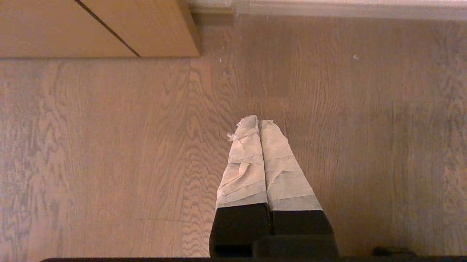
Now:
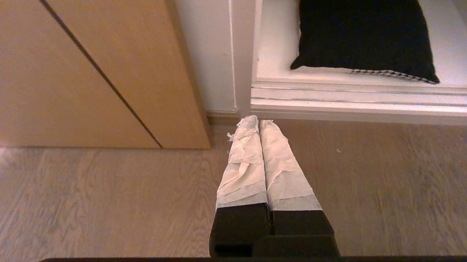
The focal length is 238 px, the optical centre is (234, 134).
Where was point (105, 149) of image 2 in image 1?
[70, 59]
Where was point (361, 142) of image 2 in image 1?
[384, 45]
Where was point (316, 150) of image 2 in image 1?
[328, 56]
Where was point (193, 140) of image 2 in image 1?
[176, 45]
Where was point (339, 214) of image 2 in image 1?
[345, 131]
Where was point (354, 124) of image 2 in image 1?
[380, 22]
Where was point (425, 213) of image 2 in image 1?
[441, 129]
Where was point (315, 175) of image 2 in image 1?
[324, 88]
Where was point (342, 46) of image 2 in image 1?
out of view
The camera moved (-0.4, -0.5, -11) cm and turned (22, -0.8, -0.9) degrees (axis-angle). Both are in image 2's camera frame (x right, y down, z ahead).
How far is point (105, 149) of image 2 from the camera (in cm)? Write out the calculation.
Same point in image 1: (70, 59)
Lens distortion: small
Corrected for the turn = (70, 59) rotated by (-22, 0.8, 0.9) degrees = (82, 151)
Parallax in x = 82 - 105 = -23 px
Pixels from centre = 82 - 234 = -152 px
Depth = (focal length * move right - pixels from centre * move ahead) / parallax = (238 * (-0.4) - (-152) * (-11)) / (-23) = (-95.2 - 1672) / (-23) = -1767.2 / (-23) = 76.8 cm
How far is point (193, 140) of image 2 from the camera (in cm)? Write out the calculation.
Same point in image 1: (176, 45)
Lens distortion: small
Corrected for the turn = (176, 45) rotated by (-22, 0.8, 0.9) degrees = (184, 140)
Parallax in x = 184 - 193 = -9 px, too small to triangulate
Depth by eye: about 69.3 cm
